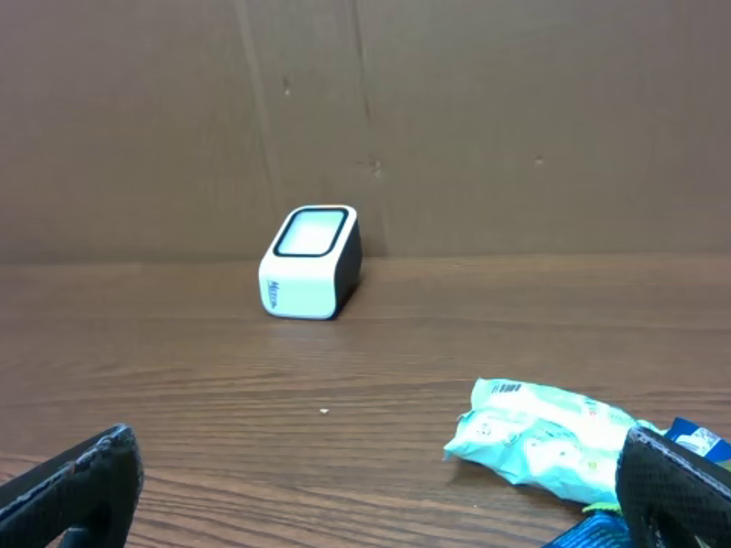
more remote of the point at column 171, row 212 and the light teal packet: The point at column 171, row 212.
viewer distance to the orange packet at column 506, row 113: Orange packet not found.
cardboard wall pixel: column 504, row 105
